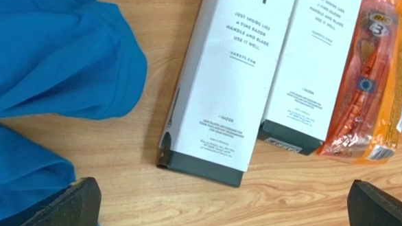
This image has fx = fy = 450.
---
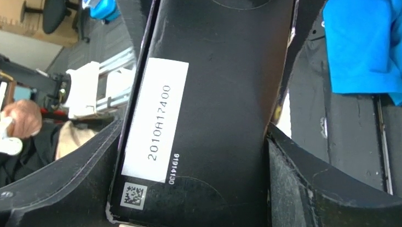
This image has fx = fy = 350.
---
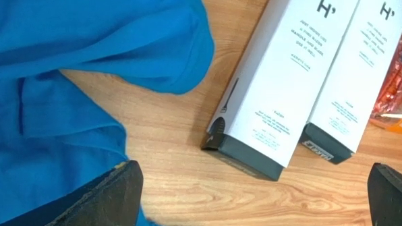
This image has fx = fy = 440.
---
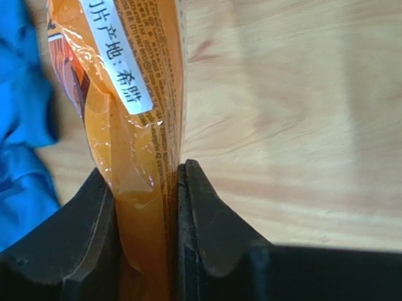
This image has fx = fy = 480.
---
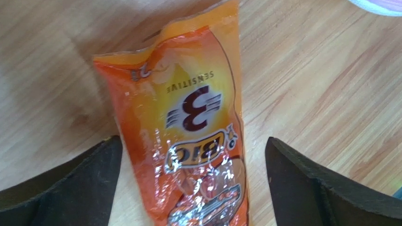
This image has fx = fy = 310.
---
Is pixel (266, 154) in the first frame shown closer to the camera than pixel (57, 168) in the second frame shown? no
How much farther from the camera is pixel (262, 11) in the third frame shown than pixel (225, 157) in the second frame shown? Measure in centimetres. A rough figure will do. 22 centimetres
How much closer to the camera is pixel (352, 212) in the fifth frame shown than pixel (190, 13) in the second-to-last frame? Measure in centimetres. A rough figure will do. 19 centimetres
